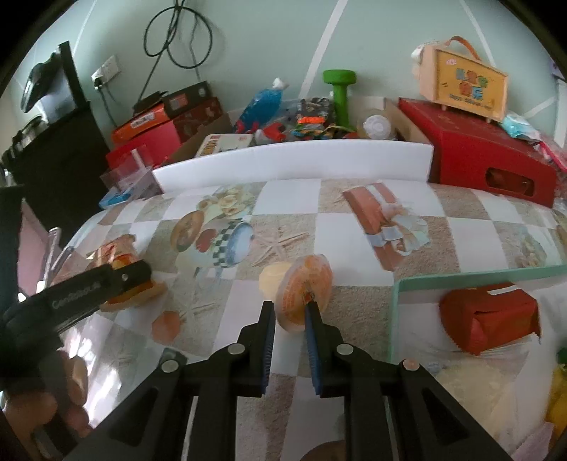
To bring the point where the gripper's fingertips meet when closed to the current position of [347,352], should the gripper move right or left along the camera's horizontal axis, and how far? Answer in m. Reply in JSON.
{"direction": "right", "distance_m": 0.022}

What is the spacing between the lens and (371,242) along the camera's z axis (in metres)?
0.161

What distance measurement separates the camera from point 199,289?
166 millimetres

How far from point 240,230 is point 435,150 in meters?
0.289

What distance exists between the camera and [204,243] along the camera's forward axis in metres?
0.195

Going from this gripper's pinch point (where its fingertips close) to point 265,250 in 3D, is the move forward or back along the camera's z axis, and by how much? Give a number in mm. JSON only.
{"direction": "forward", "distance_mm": 47}

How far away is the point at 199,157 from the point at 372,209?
0.760ft

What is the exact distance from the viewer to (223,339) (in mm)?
135

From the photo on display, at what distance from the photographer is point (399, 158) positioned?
0.209 m

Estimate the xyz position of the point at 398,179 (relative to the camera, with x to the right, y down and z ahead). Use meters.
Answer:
(0.133, -0.084, 0.225)

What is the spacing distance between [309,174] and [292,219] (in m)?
0.088

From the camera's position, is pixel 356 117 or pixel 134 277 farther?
pixel 356 117

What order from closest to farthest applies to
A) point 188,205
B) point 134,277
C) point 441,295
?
point 441,295 < point 134,277 < point 188,205

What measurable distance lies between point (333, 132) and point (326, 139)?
0.028 metres

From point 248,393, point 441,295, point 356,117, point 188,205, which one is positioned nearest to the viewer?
point 248,393

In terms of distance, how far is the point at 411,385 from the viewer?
0.054 m

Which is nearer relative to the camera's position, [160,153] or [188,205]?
[188,205]

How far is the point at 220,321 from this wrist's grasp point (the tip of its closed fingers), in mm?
52

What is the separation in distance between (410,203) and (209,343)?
20.4 centimetres

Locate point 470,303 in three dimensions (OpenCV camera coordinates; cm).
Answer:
(9.9, 2.9, 8.4)

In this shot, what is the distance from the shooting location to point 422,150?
194mm

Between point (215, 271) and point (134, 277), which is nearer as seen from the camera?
point (134, 277)

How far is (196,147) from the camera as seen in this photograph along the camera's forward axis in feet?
1.273

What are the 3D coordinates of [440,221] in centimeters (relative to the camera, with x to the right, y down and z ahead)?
(13.6, -2.5, 15.7)

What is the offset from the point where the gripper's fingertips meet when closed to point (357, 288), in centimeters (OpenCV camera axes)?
(4.7, -1.1, 1.3)

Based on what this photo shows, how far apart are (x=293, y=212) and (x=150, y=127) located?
16.57 inches

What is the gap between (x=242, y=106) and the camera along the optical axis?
18.53 inches
